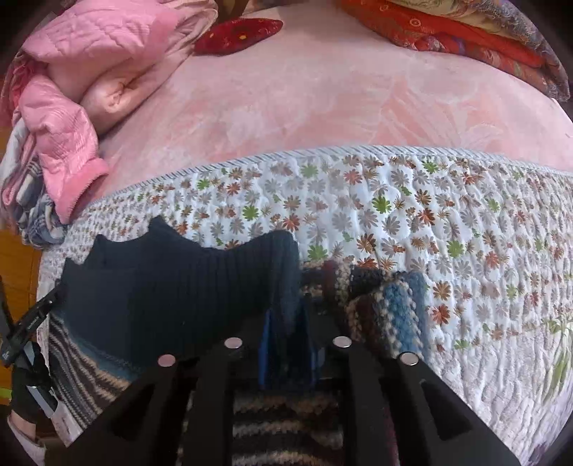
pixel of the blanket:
(304, 104)
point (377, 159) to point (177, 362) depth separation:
9.2 cm
